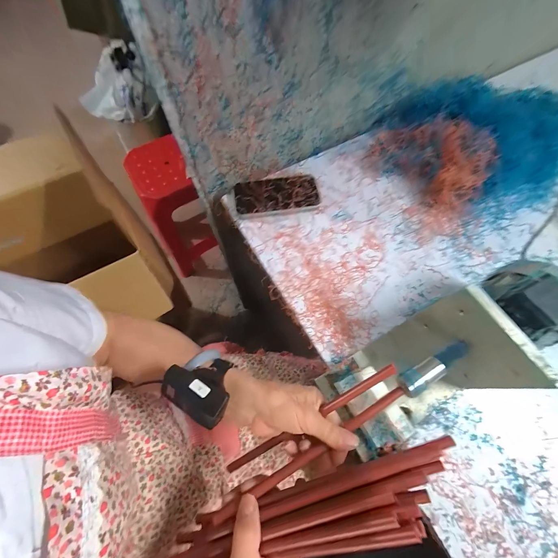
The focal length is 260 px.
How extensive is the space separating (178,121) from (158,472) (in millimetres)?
474

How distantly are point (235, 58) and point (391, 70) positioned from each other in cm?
31.5

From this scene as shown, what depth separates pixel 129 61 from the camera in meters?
1.067

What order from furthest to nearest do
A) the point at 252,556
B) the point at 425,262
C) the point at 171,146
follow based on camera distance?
the point at 171,146
the point at 425,262
the point at 252,556

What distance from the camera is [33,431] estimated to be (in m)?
0.163

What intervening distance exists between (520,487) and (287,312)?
35.9 cm

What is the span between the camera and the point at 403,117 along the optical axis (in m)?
0.587

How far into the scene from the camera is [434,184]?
0.457 m

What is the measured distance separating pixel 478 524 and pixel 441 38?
0.742 m

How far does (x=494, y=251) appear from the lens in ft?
1.458

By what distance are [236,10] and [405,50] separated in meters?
0.324

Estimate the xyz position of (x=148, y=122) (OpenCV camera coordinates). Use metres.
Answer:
(-0.593, -0.711, 1.166)

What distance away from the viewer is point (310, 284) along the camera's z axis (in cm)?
41.8

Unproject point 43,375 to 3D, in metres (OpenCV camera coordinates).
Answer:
(-0.155, 0.063, 0.168)

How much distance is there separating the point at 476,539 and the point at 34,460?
17.46 inches

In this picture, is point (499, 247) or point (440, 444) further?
point (499, 247)

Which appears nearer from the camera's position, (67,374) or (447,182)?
(67,374)

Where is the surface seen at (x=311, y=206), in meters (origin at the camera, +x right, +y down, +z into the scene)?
(0.059, -0.133, 0.466)

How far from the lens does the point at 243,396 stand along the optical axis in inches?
10.67

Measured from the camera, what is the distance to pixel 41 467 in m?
0.162

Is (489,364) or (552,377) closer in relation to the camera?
(552,377)

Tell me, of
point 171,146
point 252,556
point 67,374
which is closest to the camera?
point 67,374

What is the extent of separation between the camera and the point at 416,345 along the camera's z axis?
0.352 meters
